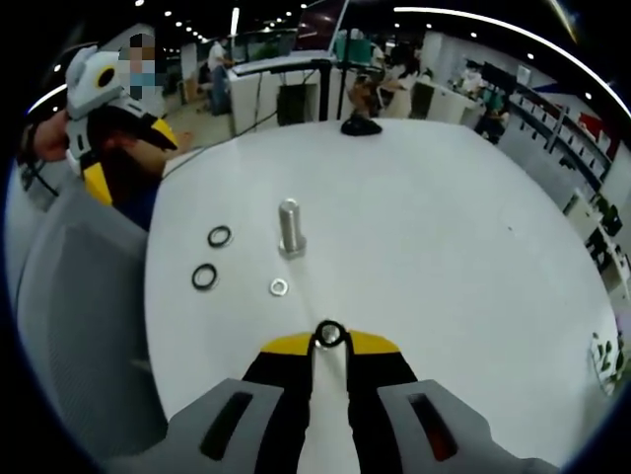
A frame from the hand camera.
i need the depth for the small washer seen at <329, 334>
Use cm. ~13 cm
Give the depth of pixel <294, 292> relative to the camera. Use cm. ~21 cm
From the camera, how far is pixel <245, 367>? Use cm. ~15 cm
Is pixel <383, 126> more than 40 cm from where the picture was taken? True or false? True
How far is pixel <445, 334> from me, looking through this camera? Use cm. ~18 cm
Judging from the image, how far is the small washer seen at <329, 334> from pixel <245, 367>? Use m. ~0.09 m
